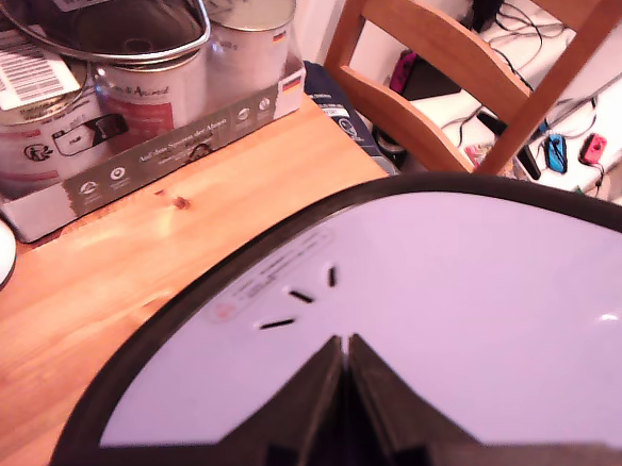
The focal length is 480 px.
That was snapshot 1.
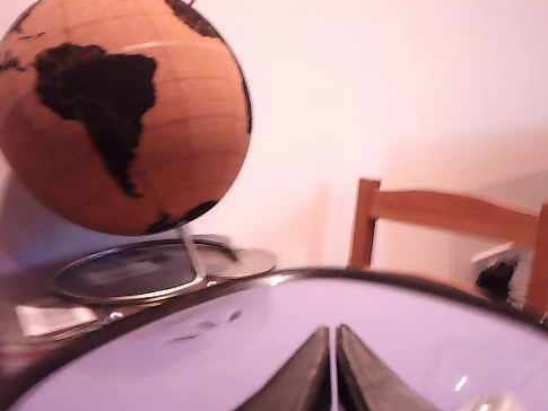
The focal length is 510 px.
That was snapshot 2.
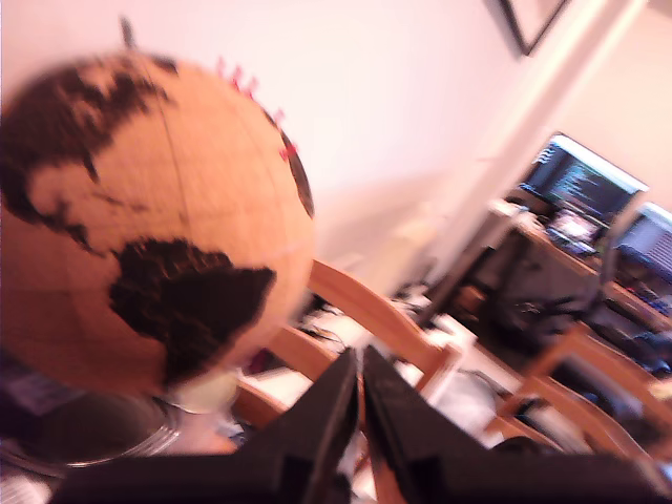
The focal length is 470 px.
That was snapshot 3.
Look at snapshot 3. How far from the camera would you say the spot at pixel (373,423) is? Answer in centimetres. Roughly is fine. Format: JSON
{"result_cm": 10}

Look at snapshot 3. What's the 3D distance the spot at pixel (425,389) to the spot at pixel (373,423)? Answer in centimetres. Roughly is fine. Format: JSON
{"result_cm": 62}

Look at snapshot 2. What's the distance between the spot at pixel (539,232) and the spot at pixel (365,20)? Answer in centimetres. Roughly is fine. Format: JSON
{"result_cm": 48}

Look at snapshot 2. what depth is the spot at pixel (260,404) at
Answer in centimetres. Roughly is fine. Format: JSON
{"result_cm": 9}

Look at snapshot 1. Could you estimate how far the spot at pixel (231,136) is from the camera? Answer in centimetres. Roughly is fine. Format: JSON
{"result_cm": 48}

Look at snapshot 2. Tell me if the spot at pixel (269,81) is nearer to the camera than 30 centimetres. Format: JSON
{"result": false}

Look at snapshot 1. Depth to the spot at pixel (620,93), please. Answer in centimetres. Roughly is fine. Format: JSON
{"result_cm": 126}

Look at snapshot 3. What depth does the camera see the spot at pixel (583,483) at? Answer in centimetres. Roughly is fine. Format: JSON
{"result_cm": 5}

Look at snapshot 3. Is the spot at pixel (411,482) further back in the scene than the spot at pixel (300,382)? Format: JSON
{"result": false}

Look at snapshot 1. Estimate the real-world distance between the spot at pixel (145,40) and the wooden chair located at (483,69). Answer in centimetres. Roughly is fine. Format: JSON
{"result_cm": 42}

